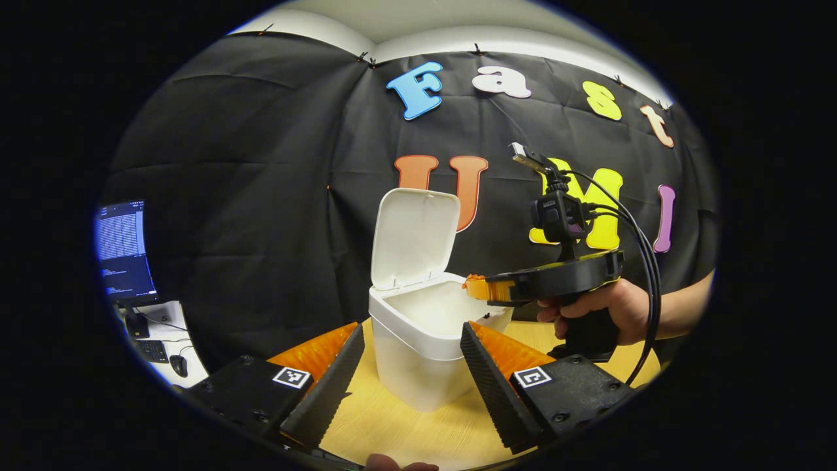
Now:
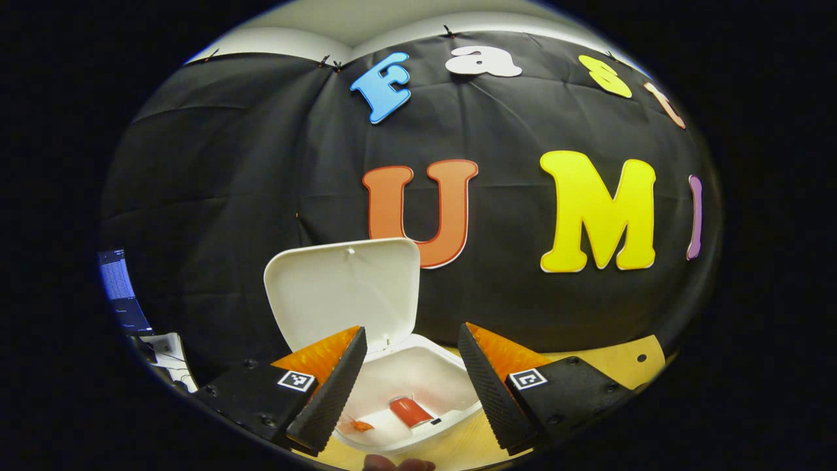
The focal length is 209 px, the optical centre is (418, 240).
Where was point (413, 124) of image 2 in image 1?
[440, 125]
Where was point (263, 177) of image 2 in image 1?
[303, 151]
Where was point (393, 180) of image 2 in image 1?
[421, 166]
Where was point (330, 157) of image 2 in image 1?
[365, 142]
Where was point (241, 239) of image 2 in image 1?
[275, 204]
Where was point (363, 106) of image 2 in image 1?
[397, 104]
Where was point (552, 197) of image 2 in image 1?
[539, 190]
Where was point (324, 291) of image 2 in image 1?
[412, 221]
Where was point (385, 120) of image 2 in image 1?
[417, 118]
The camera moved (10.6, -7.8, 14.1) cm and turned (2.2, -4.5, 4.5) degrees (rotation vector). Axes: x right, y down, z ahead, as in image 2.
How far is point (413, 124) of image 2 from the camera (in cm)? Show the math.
In image 1: (440, 125)
Lens distortion: too large to triangulate
Depth ≈ 47.8 cm
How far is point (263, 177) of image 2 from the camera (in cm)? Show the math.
In image 1: (303, 151)
Lens distortion: too large to triangulate
Depth ≈ 50.7 cm
